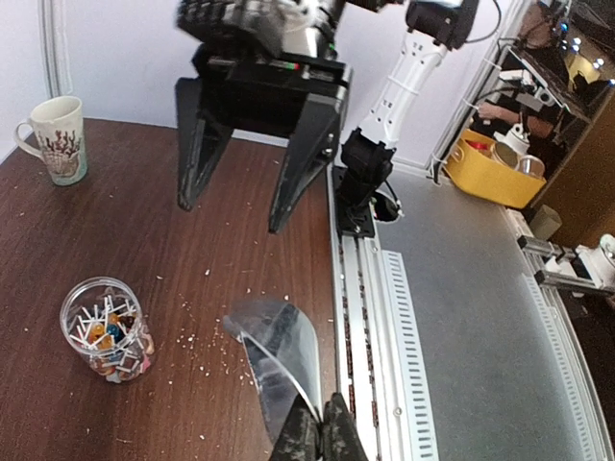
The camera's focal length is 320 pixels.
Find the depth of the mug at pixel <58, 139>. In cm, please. 38.6 centimetres
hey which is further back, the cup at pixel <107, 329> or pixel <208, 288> pixel <208, 288>
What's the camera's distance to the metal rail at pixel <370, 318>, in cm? 45.4 centimetres
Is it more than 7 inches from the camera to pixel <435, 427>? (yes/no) yes
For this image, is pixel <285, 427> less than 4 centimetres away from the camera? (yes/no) no
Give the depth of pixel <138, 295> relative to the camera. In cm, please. 37.9 centimetres
